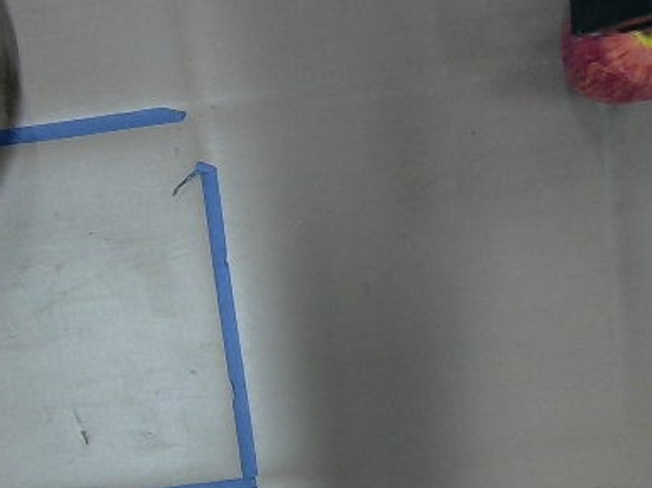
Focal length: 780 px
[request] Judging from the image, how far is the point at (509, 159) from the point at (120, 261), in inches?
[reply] About 9.6 inches
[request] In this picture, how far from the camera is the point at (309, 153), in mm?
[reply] About 469 millimeters
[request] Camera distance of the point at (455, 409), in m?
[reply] About 0.492 meters
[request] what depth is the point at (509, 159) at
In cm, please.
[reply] About 47.7 centimeters
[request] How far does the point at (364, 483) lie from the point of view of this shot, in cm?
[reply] About 49.5 centimeters
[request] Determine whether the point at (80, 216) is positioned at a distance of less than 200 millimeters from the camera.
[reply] No
